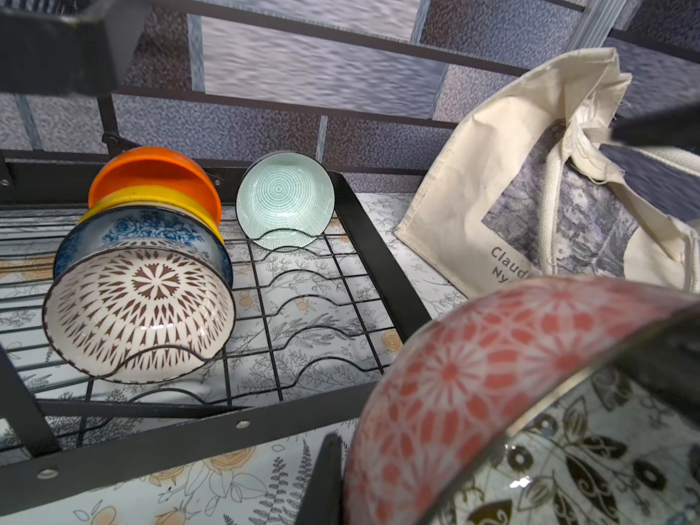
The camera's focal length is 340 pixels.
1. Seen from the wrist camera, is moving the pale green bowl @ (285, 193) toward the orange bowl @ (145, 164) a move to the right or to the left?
left
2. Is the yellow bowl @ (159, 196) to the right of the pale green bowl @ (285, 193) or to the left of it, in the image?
left
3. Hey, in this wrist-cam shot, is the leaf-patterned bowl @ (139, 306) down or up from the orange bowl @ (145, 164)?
down
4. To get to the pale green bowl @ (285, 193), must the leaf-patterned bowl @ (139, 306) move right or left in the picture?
right
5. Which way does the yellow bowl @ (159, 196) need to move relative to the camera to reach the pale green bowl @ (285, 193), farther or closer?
farther
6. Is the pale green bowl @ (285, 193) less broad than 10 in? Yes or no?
yes
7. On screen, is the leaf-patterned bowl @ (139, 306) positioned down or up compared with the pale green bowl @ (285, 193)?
down
